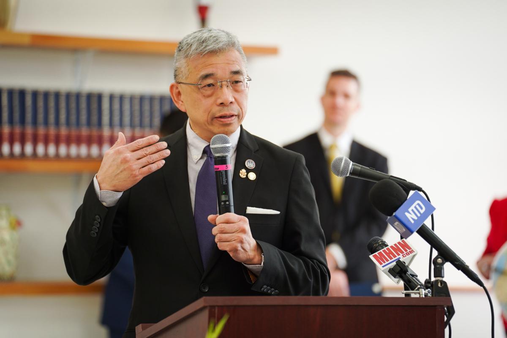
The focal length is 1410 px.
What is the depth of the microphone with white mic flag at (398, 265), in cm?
318.2
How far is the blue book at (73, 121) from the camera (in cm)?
828.1
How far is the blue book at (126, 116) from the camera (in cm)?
842.2
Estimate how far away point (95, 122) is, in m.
8.33
